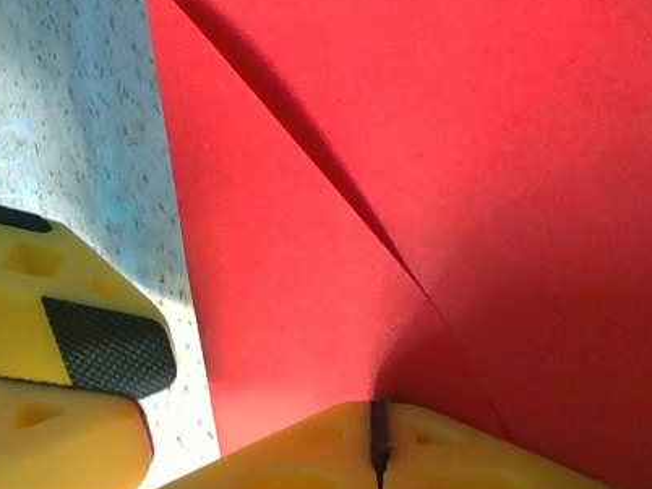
- Quick one: depth of the surface at (55, 54)?
- 6.7 inches
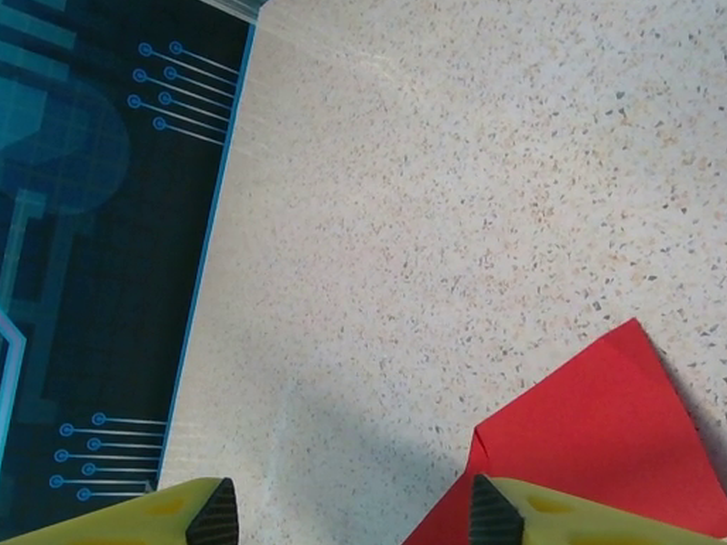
- Quick one: depth of the surface at (719, 55)?
- 9.6 inches
